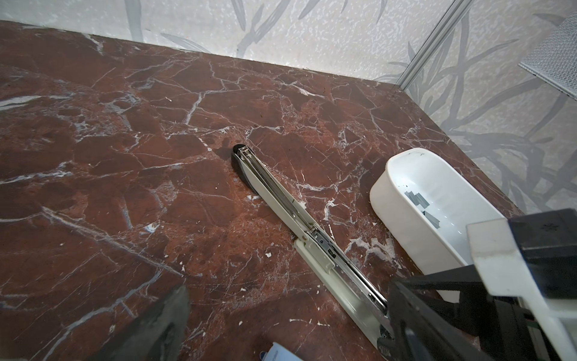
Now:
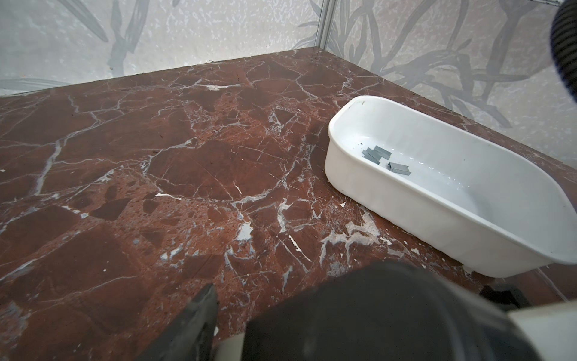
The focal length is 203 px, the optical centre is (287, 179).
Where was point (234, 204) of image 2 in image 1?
[298, 185]
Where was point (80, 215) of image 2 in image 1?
[207, 148]
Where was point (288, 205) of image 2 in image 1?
[334, 204]
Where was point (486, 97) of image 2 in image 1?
[548, 198]
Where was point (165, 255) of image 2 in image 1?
[250, 196]
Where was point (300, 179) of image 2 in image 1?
[348, 190]
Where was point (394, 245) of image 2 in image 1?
[403, 270]
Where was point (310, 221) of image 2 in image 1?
[346, 222]
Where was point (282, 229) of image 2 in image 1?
[325, 218]
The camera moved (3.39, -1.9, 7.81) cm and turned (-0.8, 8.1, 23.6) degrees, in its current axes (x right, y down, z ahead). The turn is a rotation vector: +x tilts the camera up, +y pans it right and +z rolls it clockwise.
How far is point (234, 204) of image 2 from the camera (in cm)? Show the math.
Match in image 1: (298, 185)
Lens distortion: small
Corrected for the turn = (298, 185) rotated by (0.8, -8.1, -23.6) degrees = (271, 183)
Parallax in x = 271 − 234 = 37 px
Pixels from centre = 271 − 287 = -16 px
Depth = (focal length × move right − pixels from centre × move ahead) / parallax = (203 × 3.39 − (-16) × 7.81) / 37 = (688.17 − (-124.96)) / 37 = 813.13 / 37 = 22.0 cm
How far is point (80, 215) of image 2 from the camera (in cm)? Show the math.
Match in image 1: (207, 148)
Lens distortion: small
Corrected for the turn = (207, 148) rotated by (0.8, -8.1, -23.6) degrees = (165, 186)
Parallax in x = 165 − 80 = 85 px
Pixels from centre = 165 − 287 = -122 px
Depth = (focal length × move right − pixels from centre × move ahead) / parallax = (203 × 3.39 − (-122) × 7.81) / 85 = (688.17 − (-952.82)) / 85 = 1640.99 / 85 = 19.3 cm
